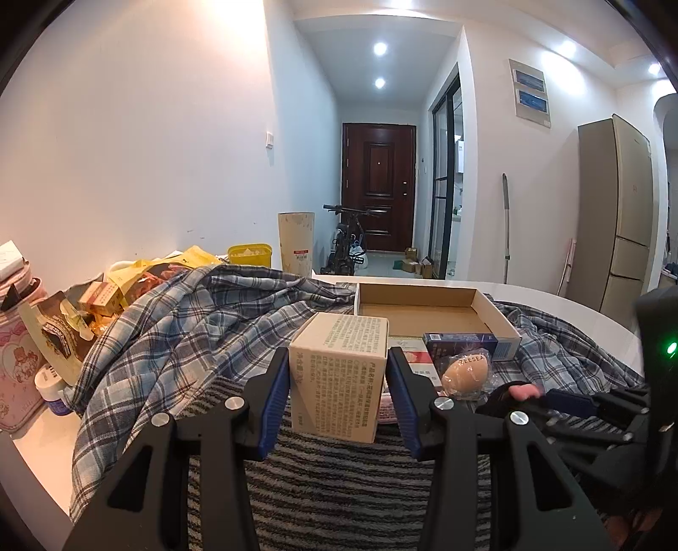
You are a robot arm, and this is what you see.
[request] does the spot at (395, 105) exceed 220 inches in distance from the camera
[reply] Nope
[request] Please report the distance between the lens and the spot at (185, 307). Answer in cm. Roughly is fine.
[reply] 34 centimetres
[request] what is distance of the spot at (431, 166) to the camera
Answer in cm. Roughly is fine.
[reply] 303 centimetres
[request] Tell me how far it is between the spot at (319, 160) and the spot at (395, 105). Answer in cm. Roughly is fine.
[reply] 200 centimetres
